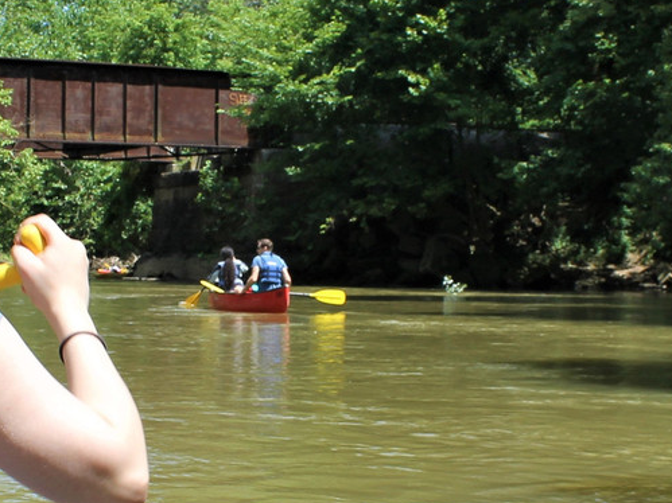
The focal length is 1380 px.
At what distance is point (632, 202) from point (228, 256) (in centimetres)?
828

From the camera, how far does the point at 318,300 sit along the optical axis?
80.7 ft

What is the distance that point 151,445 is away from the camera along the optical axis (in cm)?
926

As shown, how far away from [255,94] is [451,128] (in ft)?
16.9

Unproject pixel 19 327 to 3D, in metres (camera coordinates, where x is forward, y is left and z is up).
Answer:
(18.48, 4.28, -1.04)

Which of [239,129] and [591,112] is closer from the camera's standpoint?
[591,112]

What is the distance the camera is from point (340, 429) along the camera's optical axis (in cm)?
1009

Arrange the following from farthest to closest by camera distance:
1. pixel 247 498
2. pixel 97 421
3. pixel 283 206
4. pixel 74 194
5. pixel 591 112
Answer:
pixel 74 194
pixel 283 206
pixel 591 112
pixel 247 498
pixel 97 421

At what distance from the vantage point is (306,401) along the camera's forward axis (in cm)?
1170

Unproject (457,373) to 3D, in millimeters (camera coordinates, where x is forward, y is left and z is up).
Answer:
(13778, -1177, -1186)

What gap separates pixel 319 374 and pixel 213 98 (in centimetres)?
2554

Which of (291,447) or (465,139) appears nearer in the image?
(291,447)

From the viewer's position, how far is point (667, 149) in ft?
80.9

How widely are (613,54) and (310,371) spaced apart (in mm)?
17003

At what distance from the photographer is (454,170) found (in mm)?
33382

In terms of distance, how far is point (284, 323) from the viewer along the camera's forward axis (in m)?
21.0

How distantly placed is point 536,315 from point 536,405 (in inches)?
447

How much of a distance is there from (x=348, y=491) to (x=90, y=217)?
144 ft

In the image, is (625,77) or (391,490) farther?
(625,77)

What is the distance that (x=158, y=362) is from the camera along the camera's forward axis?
1471 centimetres

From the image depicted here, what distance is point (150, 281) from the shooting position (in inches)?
1505

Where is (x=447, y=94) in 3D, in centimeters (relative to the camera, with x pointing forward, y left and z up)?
(3082, -248, 350)

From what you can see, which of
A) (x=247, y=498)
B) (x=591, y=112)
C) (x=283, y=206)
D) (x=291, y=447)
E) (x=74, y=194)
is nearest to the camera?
(x=247, y=498)
